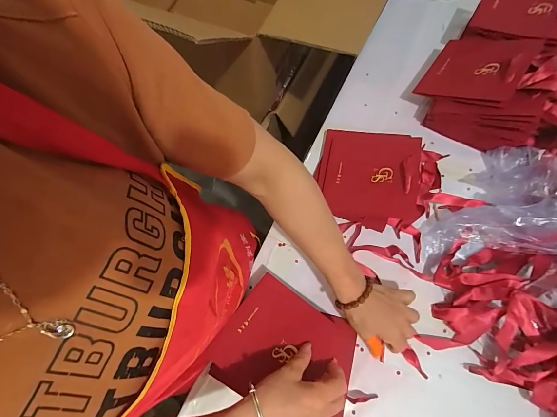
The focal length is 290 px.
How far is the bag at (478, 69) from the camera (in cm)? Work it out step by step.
Endpoints: (413, 92), (543, 44)
True size ≈ 22.9 cm
Apparent size = √((543 - 413)² + (92 - 44)²) = 139 px
Distance from the camera = focal length × true size / apparent size = 290 × 22.9 / 139 = 47.8 cm
